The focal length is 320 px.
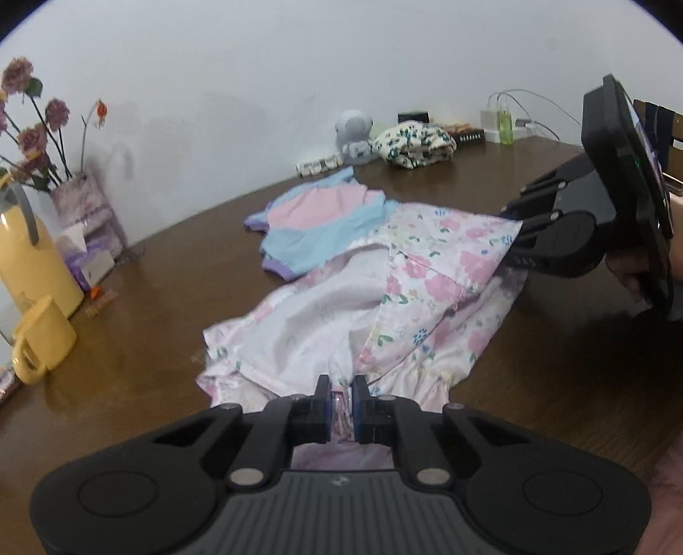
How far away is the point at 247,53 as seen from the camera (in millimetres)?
528

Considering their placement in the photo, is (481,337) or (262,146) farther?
(262,146)

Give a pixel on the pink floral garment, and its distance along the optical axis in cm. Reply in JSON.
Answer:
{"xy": [376, 308], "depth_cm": 18.4}

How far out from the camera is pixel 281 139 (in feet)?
2.204

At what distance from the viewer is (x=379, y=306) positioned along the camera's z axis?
7.19 inches

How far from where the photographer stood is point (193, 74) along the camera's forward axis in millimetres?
521

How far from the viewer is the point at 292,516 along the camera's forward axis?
0.046 meters

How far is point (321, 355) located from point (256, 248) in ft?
0.959

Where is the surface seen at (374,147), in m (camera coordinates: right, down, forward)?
(0.069, -0.335, 0.599)

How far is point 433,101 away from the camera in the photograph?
27.14 inches

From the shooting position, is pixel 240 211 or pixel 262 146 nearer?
pixel 240 211

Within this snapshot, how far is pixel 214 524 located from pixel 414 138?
0.614 metres

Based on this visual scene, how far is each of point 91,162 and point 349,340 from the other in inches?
32.64

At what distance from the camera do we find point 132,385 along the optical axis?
0.249 meters

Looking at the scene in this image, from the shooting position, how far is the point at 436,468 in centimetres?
6.2

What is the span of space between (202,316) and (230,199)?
0.509m

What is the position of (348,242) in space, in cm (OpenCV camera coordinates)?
(0.8, -7.3, 34.9)

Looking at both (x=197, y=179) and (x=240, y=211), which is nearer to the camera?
(x=240, y=211)

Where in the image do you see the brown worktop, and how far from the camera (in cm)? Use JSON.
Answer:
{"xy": [141, 341], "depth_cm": 30.5}
